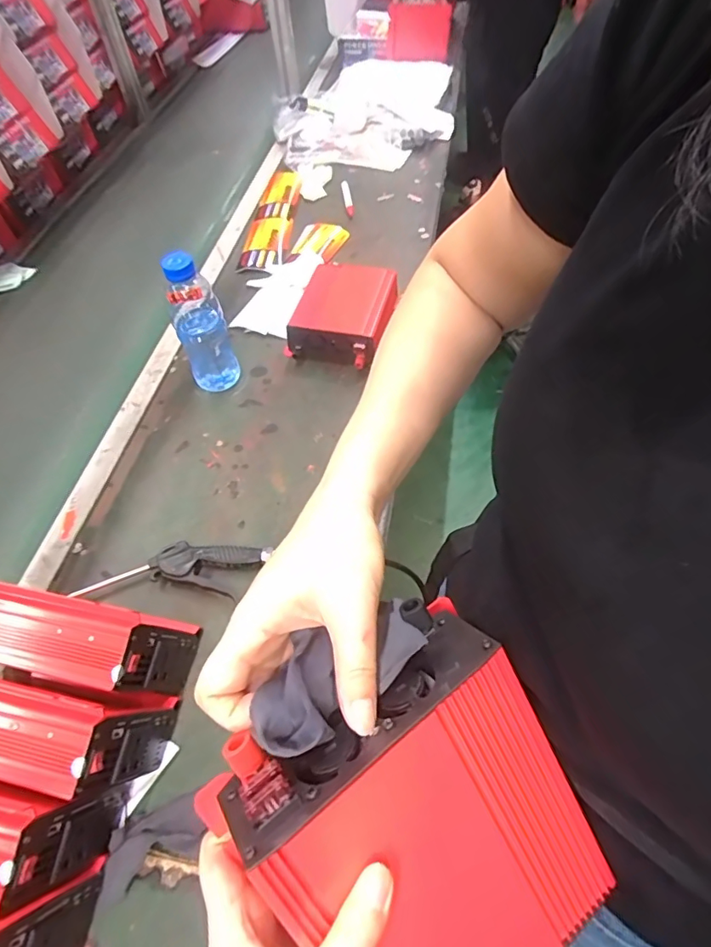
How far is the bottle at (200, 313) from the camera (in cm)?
73.9
